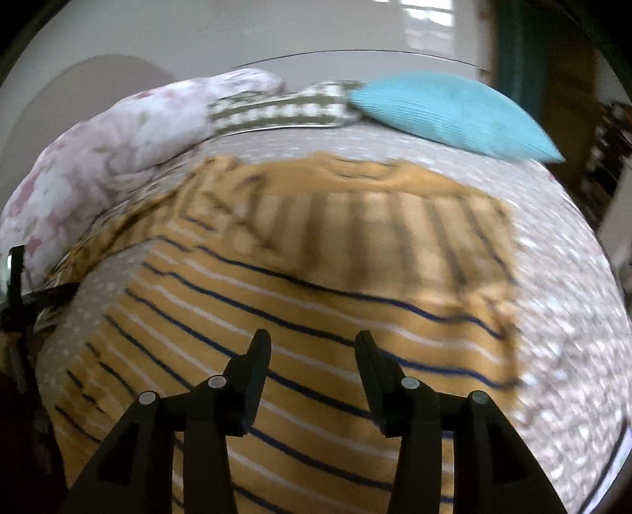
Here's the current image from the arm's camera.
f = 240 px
When you look at this photo, can you tell me which of the two, pixel <258, 208> or pixel <178, 174>, is positioned farther away from the camera that took it? Answer in a sentence.
Measured from the camera, the farther of pixel <258, 208> and pixel <178, 174> is pixel <178, 174>.
What's the camera's distance to pixel <114, 287>? Answer in a sentence.
The distance from the camera to pixel <114, 287> is 9.6 inches.
In this image, is pixel <420, 266> over 10 inches away from the camera? Return a boolean.
false
depth check: pixel <163, 249> beyond pixel <262, 296>? Return a boolean.
true
Say how far pixel <163, 249> is from pixel <178, 174>. Answer in a sentence.
The estimated distance from pixel <178, 174> to pixel <163, 249> is 11.0 inches.
